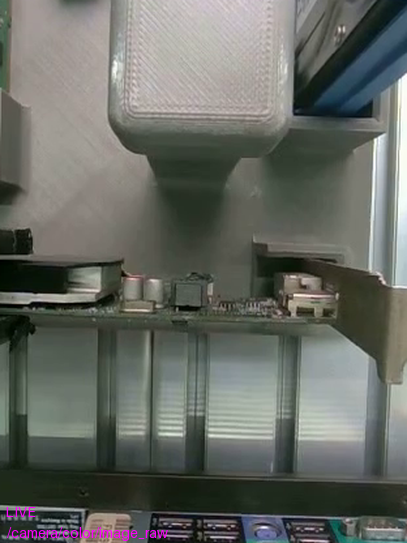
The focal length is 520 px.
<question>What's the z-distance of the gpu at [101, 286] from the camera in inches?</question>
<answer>5.1 inches</answer>
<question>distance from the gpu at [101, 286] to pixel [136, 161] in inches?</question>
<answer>4.0 inches</answer>
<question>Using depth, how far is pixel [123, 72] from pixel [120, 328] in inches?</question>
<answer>6.3 inches</answer>
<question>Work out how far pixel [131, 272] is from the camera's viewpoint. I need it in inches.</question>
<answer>8.6 inches</answer>
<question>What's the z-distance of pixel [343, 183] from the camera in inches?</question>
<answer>8.6 inches</answer>
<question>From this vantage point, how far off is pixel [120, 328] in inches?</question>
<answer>8.8 inches</answer>
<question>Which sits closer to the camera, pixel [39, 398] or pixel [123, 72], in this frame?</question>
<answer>pixel [123, 72]</answer>
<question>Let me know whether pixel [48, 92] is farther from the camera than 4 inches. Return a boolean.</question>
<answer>true</answer>
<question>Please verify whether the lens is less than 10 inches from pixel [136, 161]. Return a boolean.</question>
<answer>true</answer>
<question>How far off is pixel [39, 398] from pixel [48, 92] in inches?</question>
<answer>5.3 inches</answer>
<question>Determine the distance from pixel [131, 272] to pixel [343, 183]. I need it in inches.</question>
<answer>3.8 inches</answer>
